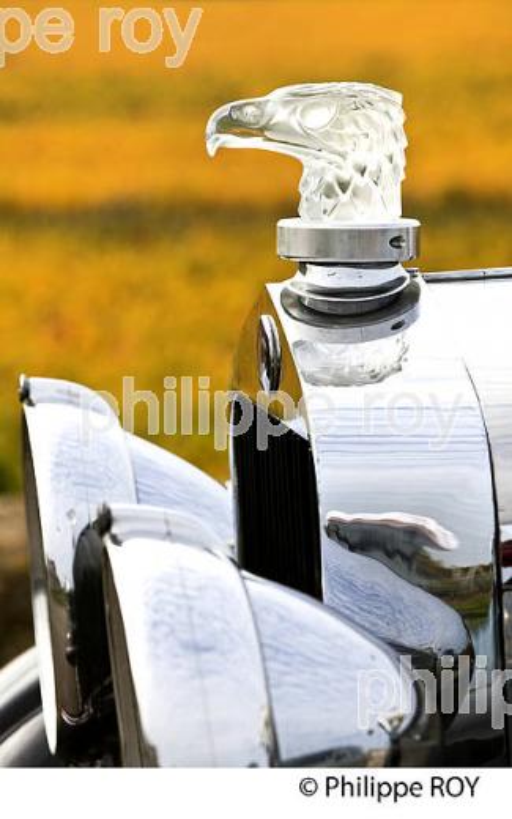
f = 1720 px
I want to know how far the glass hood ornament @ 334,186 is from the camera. Roughly 1154mm from the viewpoint.
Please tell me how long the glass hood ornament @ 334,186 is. Roughly 155mm at its longest.
